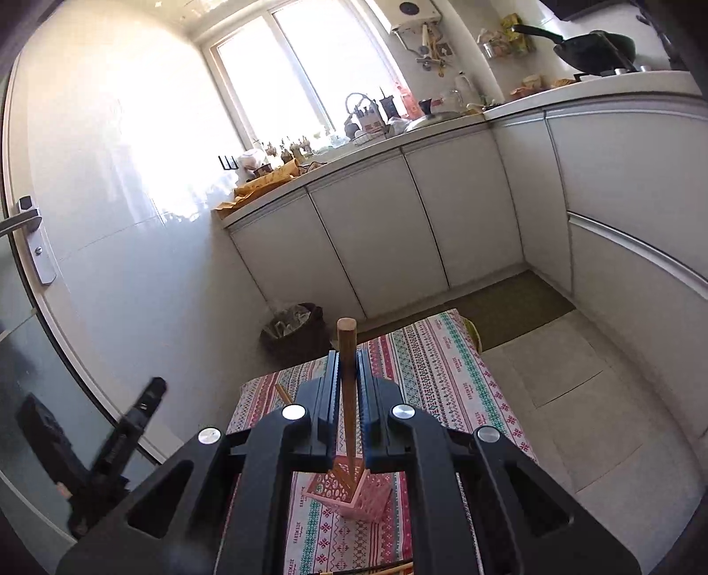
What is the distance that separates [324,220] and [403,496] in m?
0.940

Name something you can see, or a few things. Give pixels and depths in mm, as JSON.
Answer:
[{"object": "pink holder", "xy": [350, 491], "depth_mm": 259}, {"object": "dark waste bin", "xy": [298, 334], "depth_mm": 961}, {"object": "upright brown chopstick", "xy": [346, 336], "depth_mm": 107}]

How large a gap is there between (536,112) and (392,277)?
842 millimetres

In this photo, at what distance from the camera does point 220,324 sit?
84.3cm

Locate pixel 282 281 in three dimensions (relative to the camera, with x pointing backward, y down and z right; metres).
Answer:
(-1.146, -0.050, -0.283)

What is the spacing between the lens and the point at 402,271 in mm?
1108

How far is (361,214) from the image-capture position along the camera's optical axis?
1.013 meters

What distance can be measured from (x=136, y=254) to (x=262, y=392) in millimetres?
513

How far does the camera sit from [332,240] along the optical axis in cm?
106.3

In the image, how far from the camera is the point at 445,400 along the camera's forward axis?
425 mm

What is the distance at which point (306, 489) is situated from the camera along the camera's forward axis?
0.273m

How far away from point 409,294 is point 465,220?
39.3 centimetres

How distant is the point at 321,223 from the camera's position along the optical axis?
1.034 meters

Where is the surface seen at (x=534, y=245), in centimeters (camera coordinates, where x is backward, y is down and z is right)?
(-91.0, -19.3, 75.4)

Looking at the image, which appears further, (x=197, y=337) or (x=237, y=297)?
(x=237, y=297)

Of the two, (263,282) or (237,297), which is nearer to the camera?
(237,297)

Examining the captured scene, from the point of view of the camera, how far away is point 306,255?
109.3cm

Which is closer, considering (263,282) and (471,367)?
(471,367)
